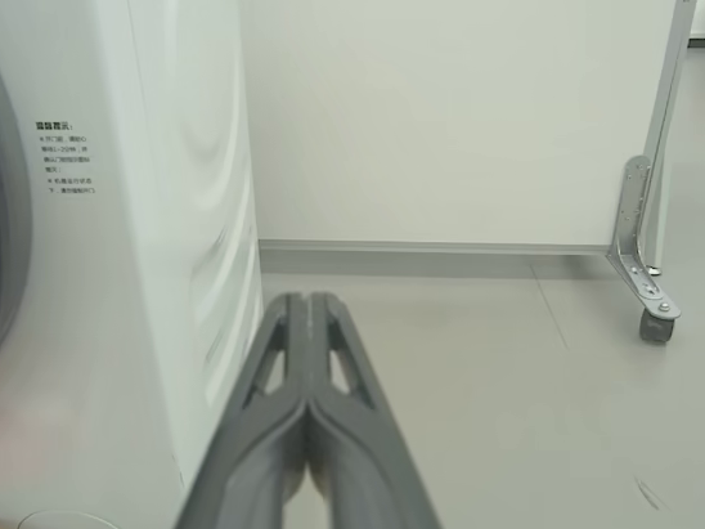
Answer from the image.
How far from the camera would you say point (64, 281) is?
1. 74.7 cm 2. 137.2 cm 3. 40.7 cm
3

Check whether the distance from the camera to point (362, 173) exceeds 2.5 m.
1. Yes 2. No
2

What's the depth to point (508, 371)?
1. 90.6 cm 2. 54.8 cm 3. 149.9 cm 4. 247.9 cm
1

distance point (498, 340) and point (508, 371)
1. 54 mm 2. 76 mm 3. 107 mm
2

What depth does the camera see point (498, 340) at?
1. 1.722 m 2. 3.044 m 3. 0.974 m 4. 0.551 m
3

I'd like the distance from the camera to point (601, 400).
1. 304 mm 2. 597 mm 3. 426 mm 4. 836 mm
4

